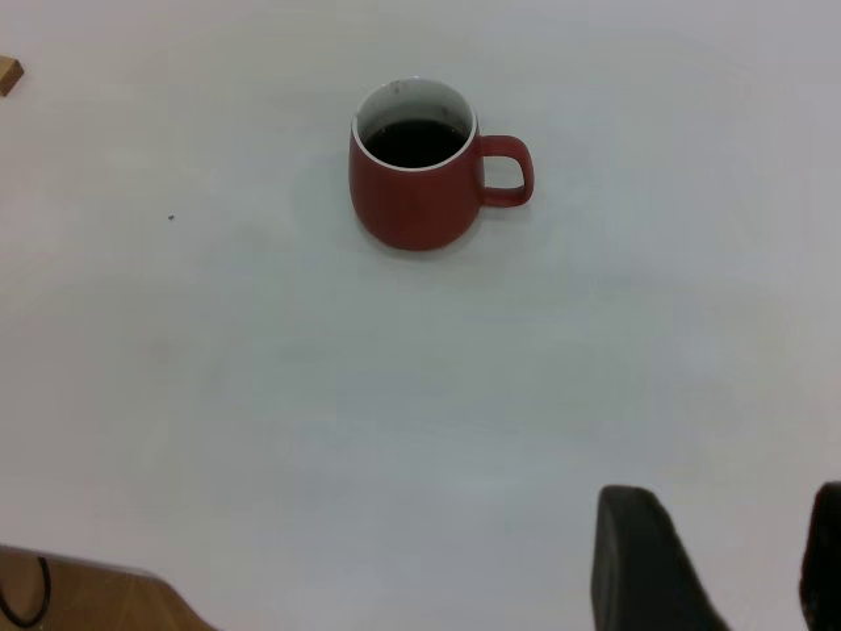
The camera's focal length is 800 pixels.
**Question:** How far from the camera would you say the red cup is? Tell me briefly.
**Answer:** From the viewpoint of this photo, the red cup is 51.5 centimetres away.

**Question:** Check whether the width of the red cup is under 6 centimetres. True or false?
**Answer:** false

